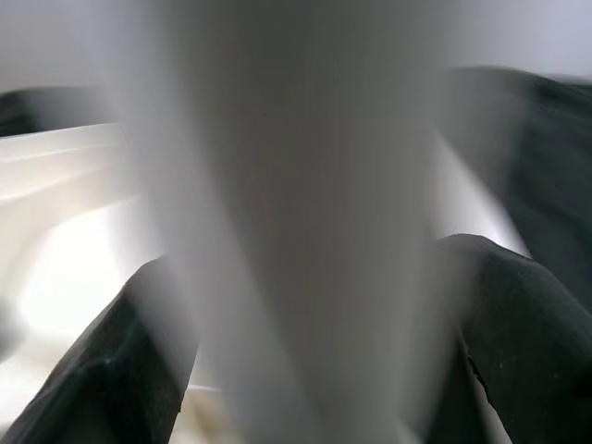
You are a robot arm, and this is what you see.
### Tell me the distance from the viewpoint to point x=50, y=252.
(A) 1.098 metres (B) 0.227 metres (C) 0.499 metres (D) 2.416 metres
(B) 0.227 metres

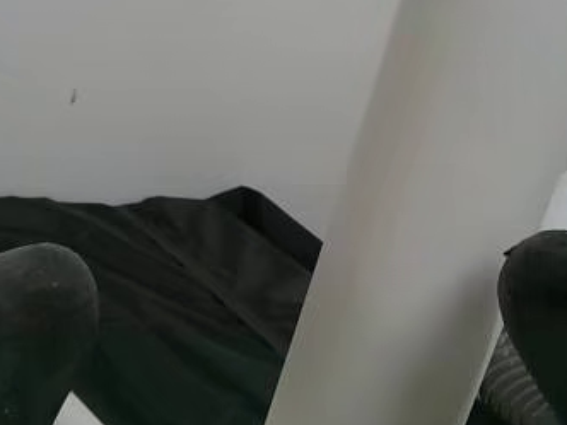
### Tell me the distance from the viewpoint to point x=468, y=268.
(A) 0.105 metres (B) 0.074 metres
(A) 0.105 metres

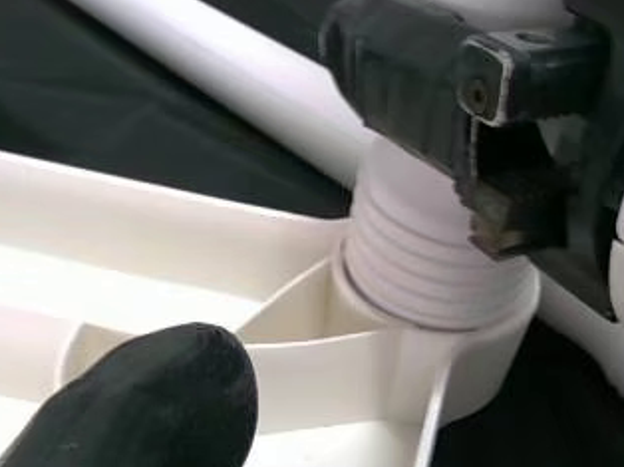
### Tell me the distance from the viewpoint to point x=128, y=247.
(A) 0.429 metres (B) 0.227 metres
(B) 0.227 metres

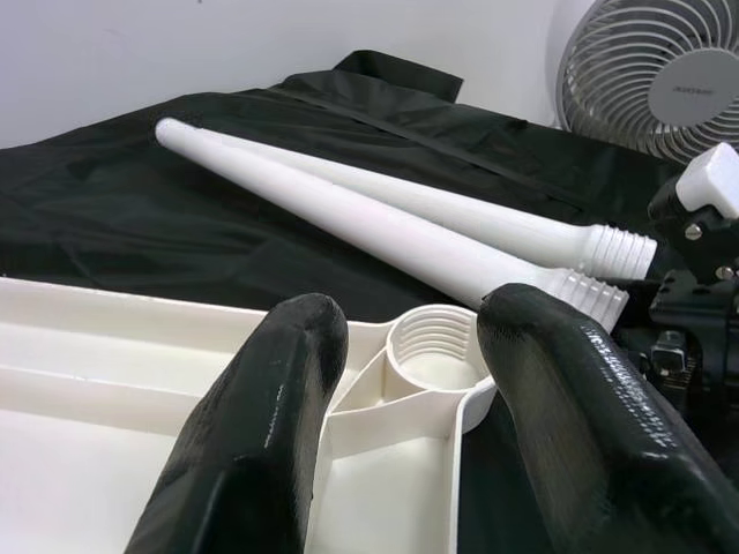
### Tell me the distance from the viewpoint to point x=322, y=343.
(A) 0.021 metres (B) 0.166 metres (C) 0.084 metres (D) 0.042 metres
(C) 0.084 metres

